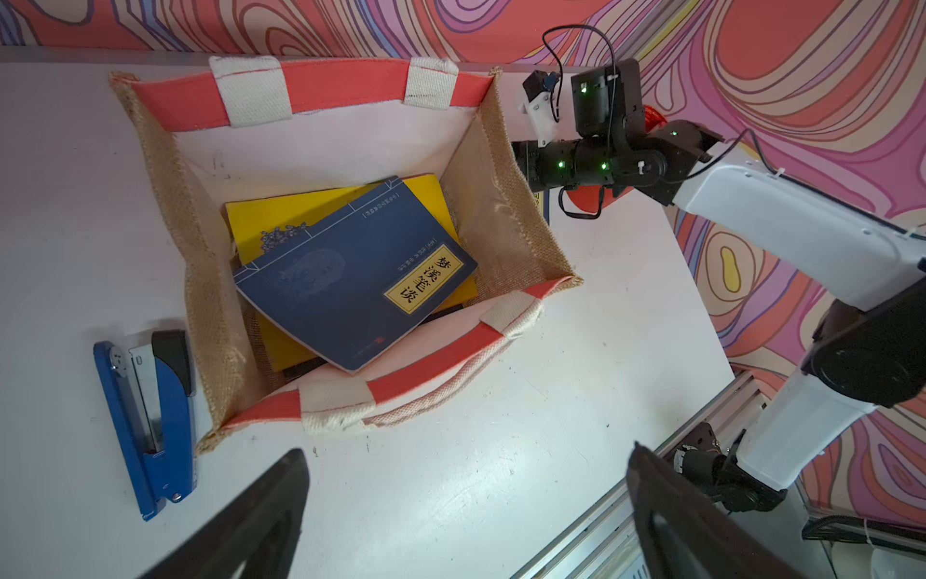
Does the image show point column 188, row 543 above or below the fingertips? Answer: Below
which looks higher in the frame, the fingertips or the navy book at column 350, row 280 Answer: The navy book at column 350, row 280
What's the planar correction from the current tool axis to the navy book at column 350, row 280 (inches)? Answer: 4.0 inches left, 1.6 inches down
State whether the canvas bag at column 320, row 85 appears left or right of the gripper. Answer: Left
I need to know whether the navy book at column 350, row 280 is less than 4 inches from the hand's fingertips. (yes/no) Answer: No
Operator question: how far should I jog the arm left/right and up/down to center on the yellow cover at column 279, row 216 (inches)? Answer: 6.7 inches left, 0.2 inches up
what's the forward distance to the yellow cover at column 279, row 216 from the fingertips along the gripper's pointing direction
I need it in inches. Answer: 9.1 inches
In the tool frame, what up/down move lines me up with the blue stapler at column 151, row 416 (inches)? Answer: 5.8 inches down
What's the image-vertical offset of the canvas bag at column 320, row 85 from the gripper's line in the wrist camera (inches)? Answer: 4.0 inches up
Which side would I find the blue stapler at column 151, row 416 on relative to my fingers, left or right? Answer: Left
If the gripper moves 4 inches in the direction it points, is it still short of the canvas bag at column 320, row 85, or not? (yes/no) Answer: Yes
